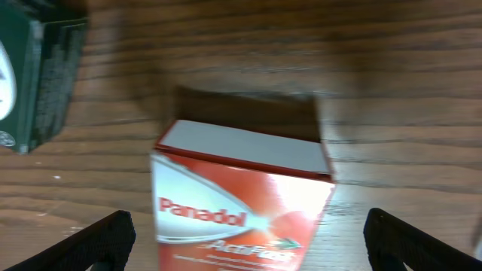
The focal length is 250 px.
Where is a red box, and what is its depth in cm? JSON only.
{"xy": [243, 185], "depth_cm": 9.5}
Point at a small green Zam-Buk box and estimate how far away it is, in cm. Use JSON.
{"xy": [42, 28], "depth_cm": 8.1}
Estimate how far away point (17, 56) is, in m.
0.083
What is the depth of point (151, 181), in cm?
13.8
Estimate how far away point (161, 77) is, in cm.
10.7
